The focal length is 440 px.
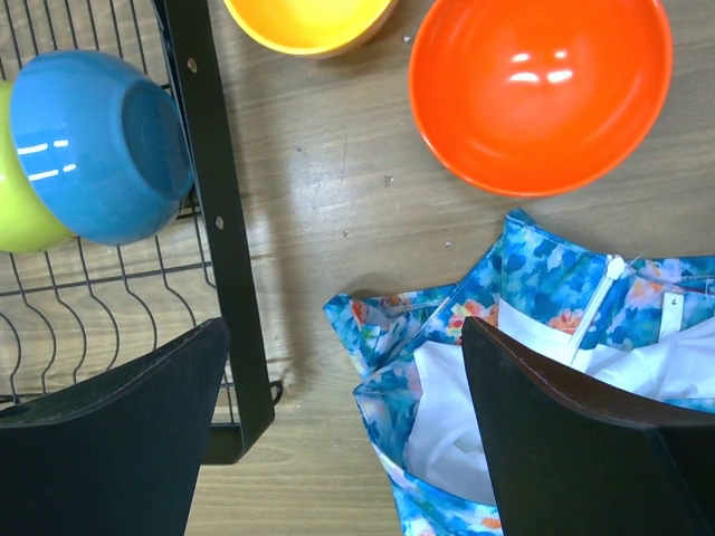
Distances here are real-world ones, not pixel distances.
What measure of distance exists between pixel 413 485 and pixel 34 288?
0.353 m

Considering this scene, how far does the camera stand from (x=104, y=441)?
3.05 inches

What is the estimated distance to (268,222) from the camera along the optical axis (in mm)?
323

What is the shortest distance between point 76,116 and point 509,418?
0.241 m

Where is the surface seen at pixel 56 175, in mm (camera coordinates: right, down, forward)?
(-155, -48, 221)

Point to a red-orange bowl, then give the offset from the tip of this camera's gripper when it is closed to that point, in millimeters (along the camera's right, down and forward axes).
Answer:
[542,91], offset (105, -117, 87)

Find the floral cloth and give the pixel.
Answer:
(525, 280)

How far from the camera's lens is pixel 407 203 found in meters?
0.298

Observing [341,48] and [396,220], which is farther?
[396,220]

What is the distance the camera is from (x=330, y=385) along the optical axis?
1.089 feet

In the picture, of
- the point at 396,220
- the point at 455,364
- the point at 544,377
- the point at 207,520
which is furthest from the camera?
the point at 207,520

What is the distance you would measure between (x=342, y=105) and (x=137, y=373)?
24.5cm

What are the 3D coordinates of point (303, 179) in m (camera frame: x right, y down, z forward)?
(-0.041, -0.065, 0.312)

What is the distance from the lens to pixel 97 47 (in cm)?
32.7

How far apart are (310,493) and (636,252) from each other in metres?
0.296

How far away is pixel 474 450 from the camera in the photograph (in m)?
0.252

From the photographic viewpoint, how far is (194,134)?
0.837ft

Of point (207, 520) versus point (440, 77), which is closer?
point (440, 77)

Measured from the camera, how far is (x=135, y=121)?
0.240 m
